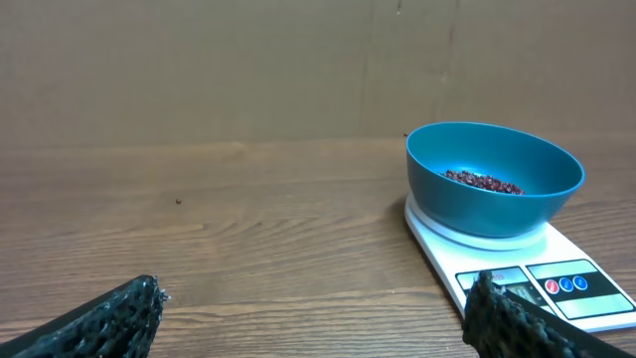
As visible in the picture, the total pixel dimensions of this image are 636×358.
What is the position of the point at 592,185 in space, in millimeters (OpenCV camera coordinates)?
(410, 9, 480)

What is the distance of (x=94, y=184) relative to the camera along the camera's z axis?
1.520 feet

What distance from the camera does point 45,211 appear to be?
16.01 inches

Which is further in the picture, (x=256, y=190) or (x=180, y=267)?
(x=256, y=190)

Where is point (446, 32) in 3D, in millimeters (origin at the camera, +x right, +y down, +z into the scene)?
(218, -252, 549)

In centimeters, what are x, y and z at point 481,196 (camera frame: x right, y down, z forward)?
(13.8, 1.4, 27.3)

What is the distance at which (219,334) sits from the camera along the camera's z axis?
0.264m

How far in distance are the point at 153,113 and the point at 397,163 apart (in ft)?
1.407

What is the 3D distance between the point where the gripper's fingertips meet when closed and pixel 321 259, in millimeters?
251

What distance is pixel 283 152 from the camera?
0.564 m

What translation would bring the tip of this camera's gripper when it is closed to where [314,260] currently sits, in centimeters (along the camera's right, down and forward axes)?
(-0.4, 5.0, 24.4)

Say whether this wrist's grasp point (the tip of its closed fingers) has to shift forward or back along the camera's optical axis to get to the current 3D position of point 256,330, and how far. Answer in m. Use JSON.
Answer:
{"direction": "forward", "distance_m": 0.172}

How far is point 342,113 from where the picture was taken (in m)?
0.601

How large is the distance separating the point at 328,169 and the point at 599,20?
0.554 meters

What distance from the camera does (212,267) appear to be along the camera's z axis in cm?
32.9

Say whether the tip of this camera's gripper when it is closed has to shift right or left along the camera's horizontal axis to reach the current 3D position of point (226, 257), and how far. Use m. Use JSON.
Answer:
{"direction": "left", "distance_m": 0.097}

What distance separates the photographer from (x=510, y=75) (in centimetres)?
59.9

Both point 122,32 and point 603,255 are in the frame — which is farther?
point 122,32

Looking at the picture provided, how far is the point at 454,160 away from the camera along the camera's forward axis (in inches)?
16.33

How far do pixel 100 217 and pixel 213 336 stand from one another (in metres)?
0.243

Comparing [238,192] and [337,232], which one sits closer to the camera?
[337,232]

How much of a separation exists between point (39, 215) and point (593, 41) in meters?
0.920

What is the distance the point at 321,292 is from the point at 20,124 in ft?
1.974

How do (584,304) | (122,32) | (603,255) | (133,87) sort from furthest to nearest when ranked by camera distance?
(133,87), (122,32), (603,255), (584,304)

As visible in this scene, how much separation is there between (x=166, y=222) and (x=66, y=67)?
34.0 cm

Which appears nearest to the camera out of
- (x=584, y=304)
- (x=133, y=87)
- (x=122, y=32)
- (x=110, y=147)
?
(x=584, y=304)

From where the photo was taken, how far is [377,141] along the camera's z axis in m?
0.607
